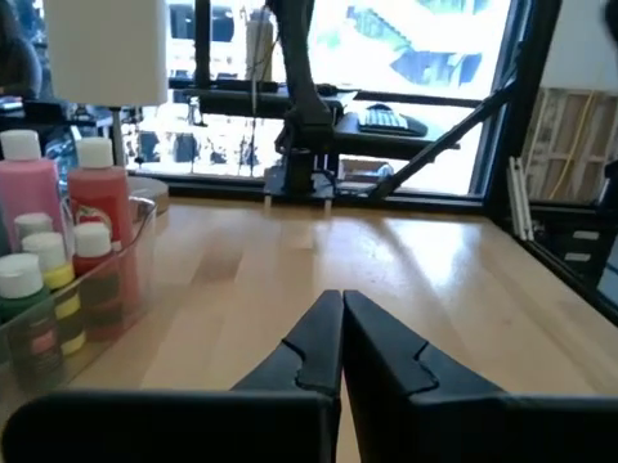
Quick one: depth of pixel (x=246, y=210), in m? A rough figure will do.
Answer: 0.71 m
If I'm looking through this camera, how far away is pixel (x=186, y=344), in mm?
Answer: 370 mm
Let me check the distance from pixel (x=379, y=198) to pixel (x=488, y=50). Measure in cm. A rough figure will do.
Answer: 316 cm
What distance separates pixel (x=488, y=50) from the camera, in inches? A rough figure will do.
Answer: 130 in
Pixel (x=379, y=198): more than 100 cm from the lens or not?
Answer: No
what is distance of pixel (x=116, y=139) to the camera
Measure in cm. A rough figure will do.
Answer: 64 cm
